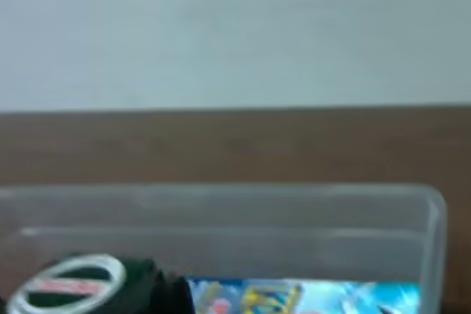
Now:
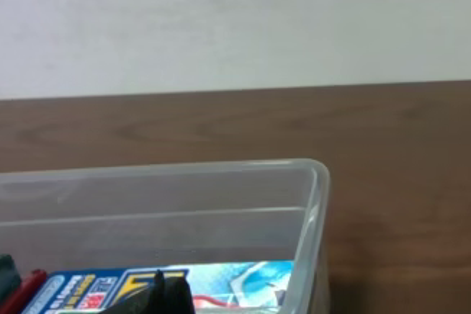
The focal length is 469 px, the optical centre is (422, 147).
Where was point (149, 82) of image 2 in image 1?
[257, 99]
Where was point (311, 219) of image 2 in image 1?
[430, 247]
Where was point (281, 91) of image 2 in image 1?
[378, 111]
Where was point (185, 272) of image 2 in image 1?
[298, 288]
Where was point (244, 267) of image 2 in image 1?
[353, 286]
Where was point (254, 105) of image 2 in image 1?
[352, 124]
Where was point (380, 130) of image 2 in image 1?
out of view
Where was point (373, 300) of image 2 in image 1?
out of view
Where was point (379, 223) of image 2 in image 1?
out of view
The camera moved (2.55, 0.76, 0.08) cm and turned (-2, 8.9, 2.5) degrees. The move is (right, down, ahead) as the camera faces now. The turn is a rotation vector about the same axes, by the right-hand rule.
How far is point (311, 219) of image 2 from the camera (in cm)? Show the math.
Match in image 1: (430, 247)
Lens distortion: small
Corrected for the turn = (430, 247) rotated by (2, -8.9, -2.5) degrees = (361, 232)
Parallax in x = 361 - 311 = 50 px
Pixels from centre = 361 - 422 = -61 px
Depth = (focal length * move right - pixels from centre * move ahead) / parallax = (469 * 2.55 - (-61) * 0.08) / 50 = (1195.95 - (-4.88)) / 50 = 1200.83 / 50 = 24.0 cm
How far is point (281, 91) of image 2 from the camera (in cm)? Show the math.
Match in image 1: (378, 111)
Lens distortion: small
Corrected for the turn = (378, 111) rotated by (2, -8.9, -2.5) degrees = (301, 97)
Parallax in x = 301 - 281 = 20 px
Pixels from centre = 301 - 422 = -121 px
Depth = (focal length * move right - pixels from centre * move ahead) / parallax = (469 * 2.55 - (-121) * 0.08) / 20 = (1195.95 - (-9.68)) / 20 = 1205.63 / 20 = 60.3 cm
